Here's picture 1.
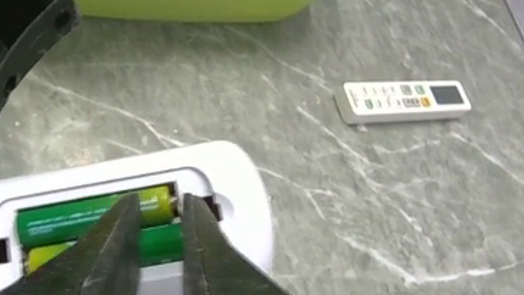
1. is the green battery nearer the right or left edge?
left
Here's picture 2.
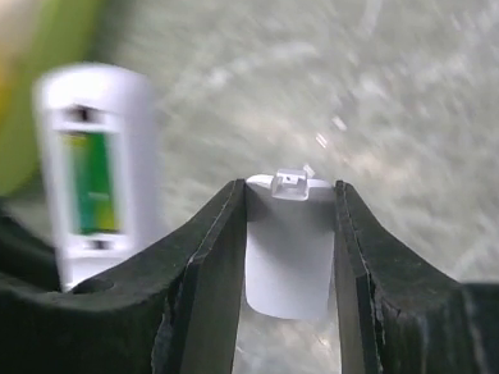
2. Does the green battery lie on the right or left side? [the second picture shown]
left
